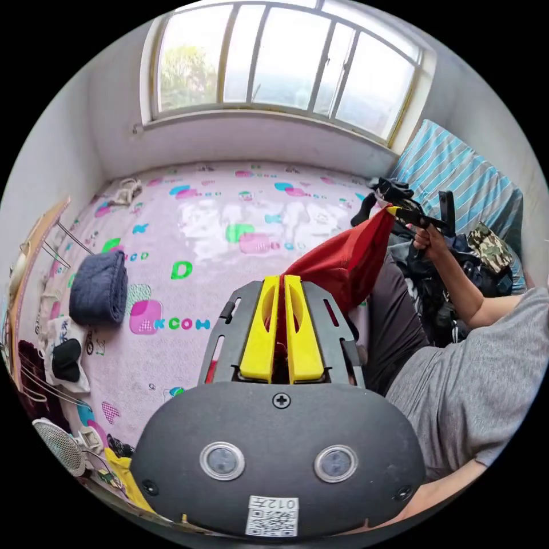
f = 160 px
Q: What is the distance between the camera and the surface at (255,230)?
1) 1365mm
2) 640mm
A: 2
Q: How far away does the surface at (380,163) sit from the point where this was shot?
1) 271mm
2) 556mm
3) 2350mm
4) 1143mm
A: 4
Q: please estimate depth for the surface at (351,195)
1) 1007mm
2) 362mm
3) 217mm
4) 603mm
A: 1
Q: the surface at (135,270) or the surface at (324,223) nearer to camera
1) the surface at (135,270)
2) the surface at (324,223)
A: 1
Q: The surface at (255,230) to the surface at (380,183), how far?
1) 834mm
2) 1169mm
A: 2
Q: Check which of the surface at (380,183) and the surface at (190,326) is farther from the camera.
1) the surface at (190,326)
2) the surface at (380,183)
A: 2
